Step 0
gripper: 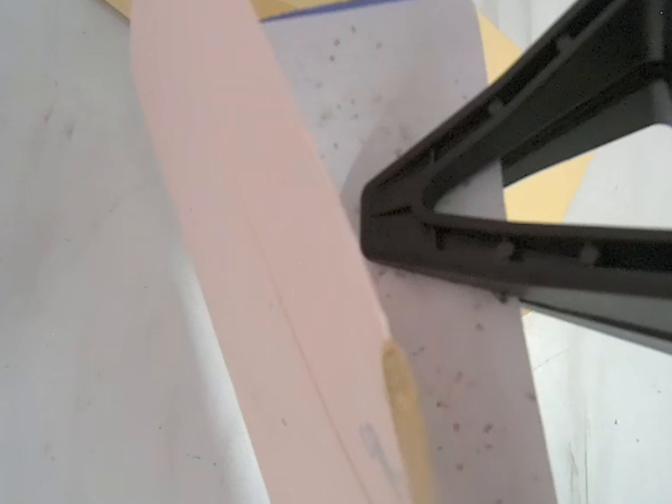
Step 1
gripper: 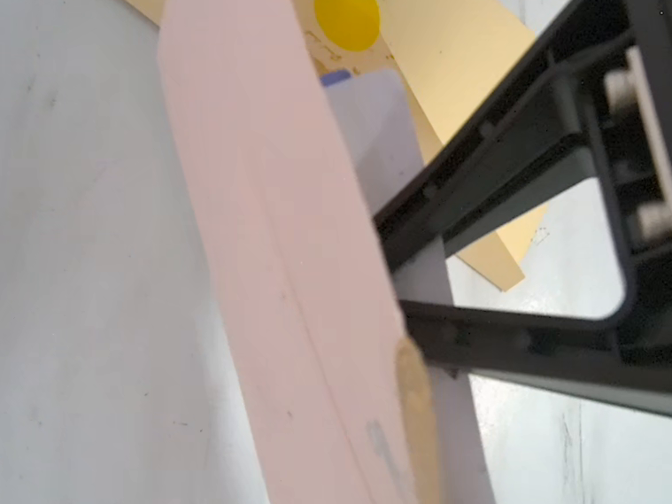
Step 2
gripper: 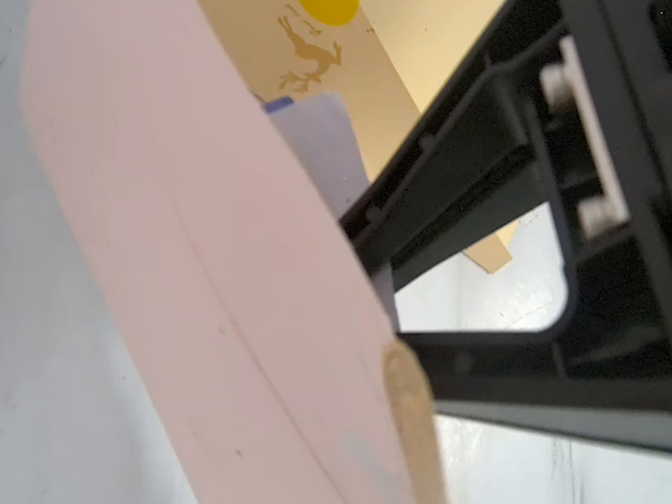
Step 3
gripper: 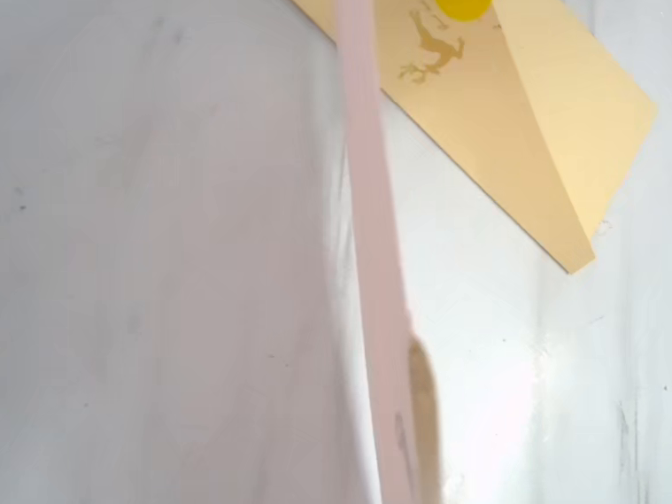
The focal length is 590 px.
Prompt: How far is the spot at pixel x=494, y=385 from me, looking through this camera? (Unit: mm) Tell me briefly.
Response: I'd say 243 mm.

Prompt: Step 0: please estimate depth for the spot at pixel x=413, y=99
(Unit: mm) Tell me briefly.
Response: About 122 mm.

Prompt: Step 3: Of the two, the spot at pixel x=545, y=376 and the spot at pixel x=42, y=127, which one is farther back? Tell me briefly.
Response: That's the spot at pixel x=545, y=376.

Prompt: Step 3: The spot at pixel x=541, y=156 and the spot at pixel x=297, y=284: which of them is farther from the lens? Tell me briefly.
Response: My answer is the spot at pixel x=541, y=156.

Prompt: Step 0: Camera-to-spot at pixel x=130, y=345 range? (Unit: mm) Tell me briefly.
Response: 219 mm.

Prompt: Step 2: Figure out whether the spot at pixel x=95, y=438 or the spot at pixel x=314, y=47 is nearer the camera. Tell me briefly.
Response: The spot at pixel x=95, y=438 is the nearer one.

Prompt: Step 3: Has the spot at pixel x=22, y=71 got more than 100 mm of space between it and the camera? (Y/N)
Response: Y

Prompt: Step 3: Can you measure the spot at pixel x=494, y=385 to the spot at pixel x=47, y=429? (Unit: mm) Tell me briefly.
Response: They're about 161 mm apart.

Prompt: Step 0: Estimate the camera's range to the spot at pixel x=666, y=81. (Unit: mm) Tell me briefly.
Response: Somewhere near 97 mm.

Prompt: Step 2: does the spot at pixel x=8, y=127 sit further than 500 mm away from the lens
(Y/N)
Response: N

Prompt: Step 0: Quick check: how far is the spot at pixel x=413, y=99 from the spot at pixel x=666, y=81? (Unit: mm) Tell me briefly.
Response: That's roughly 48 mm.

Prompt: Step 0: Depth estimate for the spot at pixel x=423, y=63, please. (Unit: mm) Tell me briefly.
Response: About 123 mm.

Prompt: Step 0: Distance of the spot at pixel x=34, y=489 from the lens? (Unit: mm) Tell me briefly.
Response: About 206 mm from the camera.

